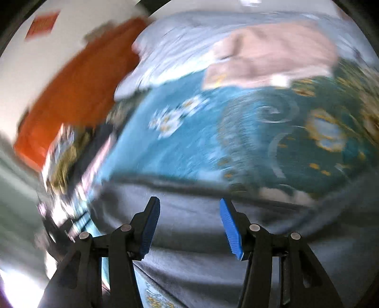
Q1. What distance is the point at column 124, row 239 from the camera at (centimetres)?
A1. 6.7 centimetres

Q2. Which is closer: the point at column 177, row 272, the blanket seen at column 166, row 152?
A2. the point at column 177, row 272

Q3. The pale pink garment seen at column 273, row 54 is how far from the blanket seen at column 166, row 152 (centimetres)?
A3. 37.6 centimetres

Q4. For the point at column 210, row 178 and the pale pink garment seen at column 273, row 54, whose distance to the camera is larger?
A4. the pale pink garment seen at column 273, row 54

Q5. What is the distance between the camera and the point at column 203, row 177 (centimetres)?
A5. 21.6 centimetres

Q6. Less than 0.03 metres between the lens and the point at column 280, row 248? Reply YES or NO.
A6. NO

